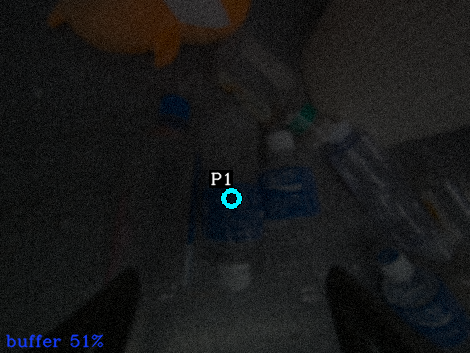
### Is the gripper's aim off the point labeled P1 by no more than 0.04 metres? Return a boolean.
true

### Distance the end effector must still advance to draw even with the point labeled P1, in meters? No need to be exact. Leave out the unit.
0.08

